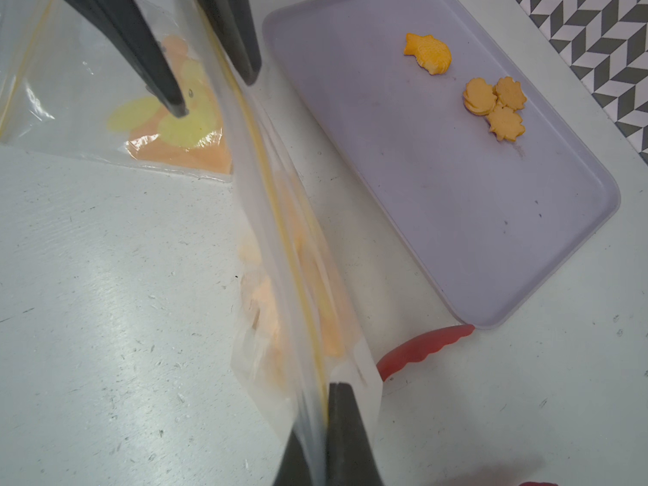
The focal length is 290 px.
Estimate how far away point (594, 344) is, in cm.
28.3
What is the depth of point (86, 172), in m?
0.250
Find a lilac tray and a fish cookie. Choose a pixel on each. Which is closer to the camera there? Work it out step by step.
Lilac tray: at (493, 208), depth ≈ 31.4 cm
Fish cookie: at (431, 52), depth ≈ 35.8 cm
Compare the depths: 31.4 < 35.8
Closer: lilac tray
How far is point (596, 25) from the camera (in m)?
0.381
